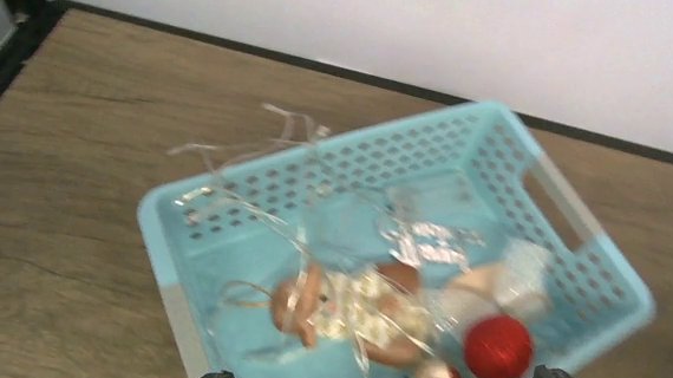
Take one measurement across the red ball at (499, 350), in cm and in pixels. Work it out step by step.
Actual span ≈ 4.6 cm
Edge pixels: (464, 350), (533, 350)
Span in the image = 533 − 464 = 69 px
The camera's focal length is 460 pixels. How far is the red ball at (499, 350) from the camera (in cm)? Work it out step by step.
Depth = focal length × actual span ÷ span in the image = 460 × 4.6 ÷ 69 = 30.7 cm
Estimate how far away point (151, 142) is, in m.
0.399
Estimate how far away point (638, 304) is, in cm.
32.3
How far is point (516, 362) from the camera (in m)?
0.308
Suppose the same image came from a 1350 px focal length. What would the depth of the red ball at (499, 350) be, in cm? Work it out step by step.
Depth = focal length × actual span ÷ span in the image = 1350 × 4.6 ÷ 69 = 90.0 cm
